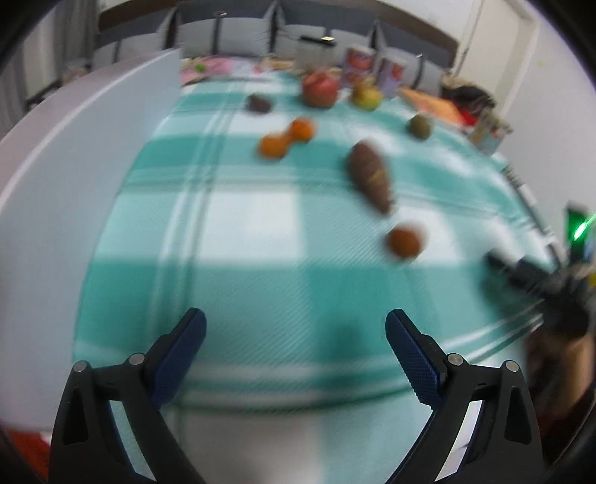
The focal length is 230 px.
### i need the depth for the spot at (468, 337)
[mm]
approximately 144mm

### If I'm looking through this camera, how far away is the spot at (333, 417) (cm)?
approximately 10.6cm

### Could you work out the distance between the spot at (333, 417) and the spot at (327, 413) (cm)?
approximately 0.4cm

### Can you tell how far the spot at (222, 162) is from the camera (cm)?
approximately 21.5cm

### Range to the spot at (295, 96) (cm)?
approximately 35.6cm

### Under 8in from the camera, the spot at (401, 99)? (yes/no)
no

